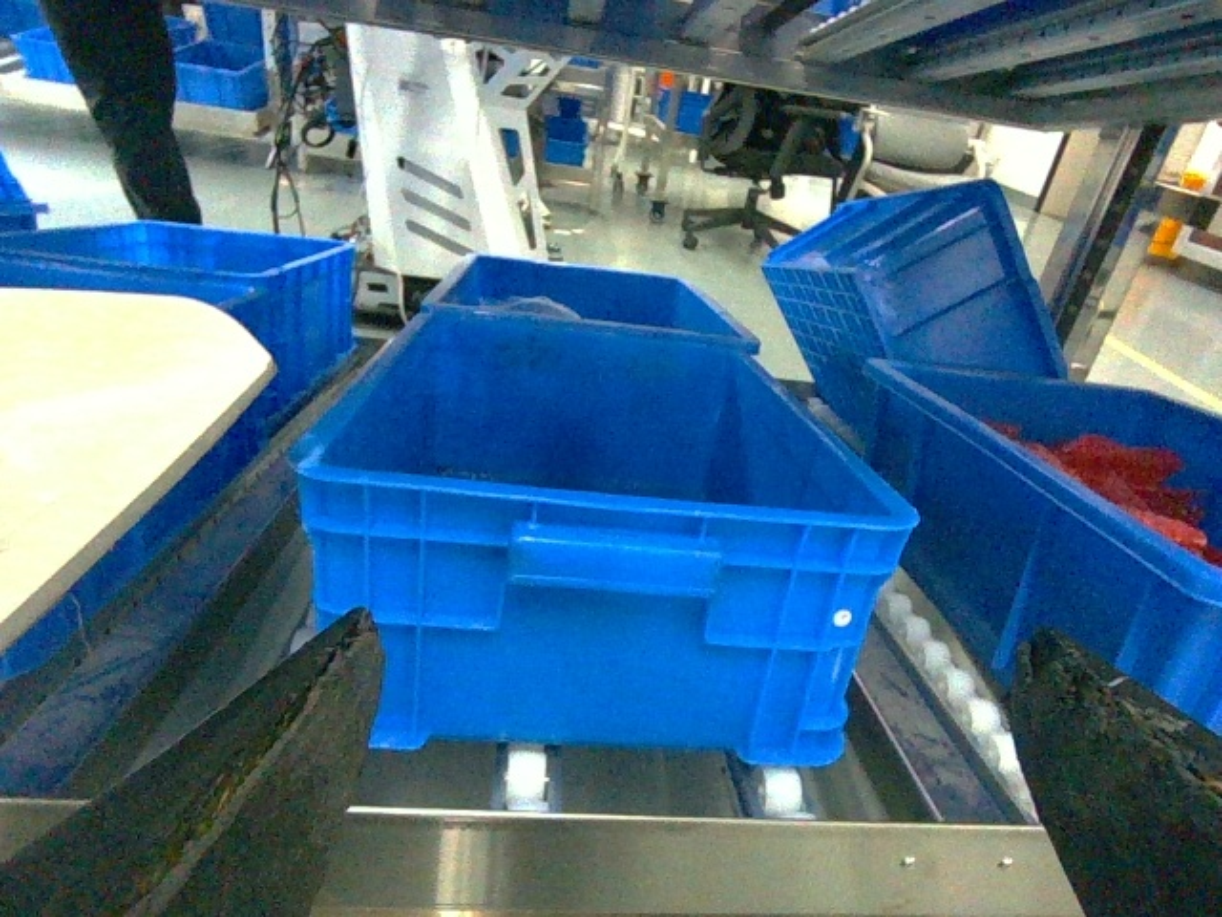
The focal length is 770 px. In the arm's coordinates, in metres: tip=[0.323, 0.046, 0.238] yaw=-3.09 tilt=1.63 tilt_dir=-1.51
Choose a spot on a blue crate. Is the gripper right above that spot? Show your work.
Blue crate: pixel (604, 539)
Spot straight below the gripper: below the picture
Gap right in the picture: about -0.002 m
Gap up in the picture: about 0.229 m
Picture right, in the arm's axes = (cos(yaw), sin(yaw)) = (cos(-3.09), sin(-3.09)) = (-0.999, -0.052)
Picture up, in the arm's axes = (-sin(yaw), cos(yaw)) = (0.052, -0.999)
Move = gap right * picture right + gap up * picture up = -0.002 * (-0.999, -0.052) + 0.229 * (0.052, -0.999) = (0.014, -0.229) m
Goal = tip + move = (0.323, 0.046) + (0.014, -0.229) = (0.337, -0.183) m
Distance to move = sqrt(0.014^2 + (-0.229)^2) = 0.229 m
Lined up (within 0.02 m)? 0.229 >= 0.02, so no
